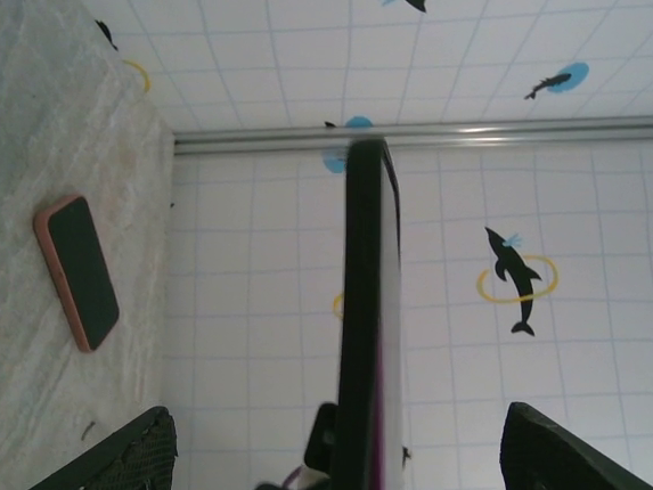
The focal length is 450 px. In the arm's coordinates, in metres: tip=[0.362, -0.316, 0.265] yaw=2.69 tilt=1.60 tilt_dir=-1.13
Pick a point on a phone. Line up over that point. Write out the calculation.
Phone: pixel (66, 234)
Where the gripper would land: left of the image
Offset right in the image ≈ -0.197 m (measured parallel to the ground, though from here the point appears right of the landing spot)
Offset up in the image ≈ 0.250 m
Image right, in the arm's axes = (cos(yaw), sin(yaw)) = (cos(2.69), sin(2.69)) = (-0.900, 0.436)
Image up, in the arm's axes = (-sin(yaw), cos(yaw)) = (-0.436, -0.900)
Move = offset right × image right + offset up × image up = -0.197 × (-0.900, 0.436) + 0.250 × (-0.436, -0.900) = (0.068, -0.311) m
New position = tip + move = (0.362, -0.316) + (0.068, -0.311) = (0.430, -0.627) m
Length of the move = √(0.068² + (-0.311)²) = 0.318 m
Lined up already (within 0.02 m)? 0.318 ≥ 0.02, so no
